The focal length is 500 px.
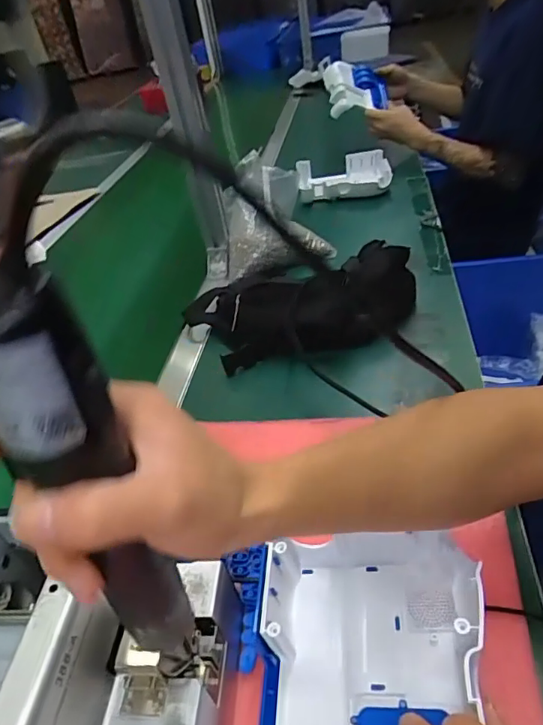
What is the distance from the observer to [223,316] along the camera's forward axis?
2.298 feet

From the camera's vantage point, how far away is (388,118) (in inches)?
45.09

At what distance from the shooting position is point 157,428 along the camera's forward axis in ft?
0.677

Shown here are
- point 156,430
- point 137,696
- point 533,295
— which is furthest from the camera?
point 533,295

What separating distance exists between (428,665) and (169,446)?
236 mm

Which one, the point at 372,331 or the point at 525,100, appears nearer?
the point at 372,331

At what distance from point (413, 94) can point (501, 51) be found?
17.22 inches

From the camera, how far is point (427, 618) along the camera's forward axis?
0.332 metres

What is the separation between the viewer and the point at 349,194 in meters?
1.008

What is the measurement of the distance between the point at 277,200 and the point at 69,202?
719 mm

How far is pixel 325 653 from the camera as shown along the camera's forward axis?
0.342 metres

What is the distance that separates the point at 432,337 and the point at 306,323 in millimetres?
162

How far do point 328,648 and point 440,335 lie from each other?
0.417 metres

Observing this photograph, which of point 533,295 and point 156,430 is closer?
point 156,430

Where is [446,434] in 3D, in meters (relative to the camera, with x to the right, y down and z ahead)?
(0.099, 0.041, 0.282)

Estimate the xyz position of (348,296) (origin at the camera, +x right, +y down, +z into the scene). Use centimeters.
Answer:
(9.5, -8.1, 61.8)

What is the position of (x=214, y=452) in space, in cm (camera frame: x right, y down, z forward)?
(-2.5, 3.8, 21.4)

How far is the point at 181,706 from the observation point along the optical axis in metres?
0.275

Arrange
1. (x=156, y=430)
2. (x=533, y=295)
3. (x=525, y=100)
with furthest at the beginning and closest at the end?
(x=533, y=295), (x=525, y=100), (x=156, y=430)

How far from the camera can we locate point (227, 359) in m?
0.623

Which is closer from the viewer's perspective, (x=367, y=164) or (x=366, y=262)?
(x=366, y=262)

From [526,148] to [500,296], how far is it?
0.305 m

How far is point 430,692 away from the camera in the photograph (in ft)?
0.988
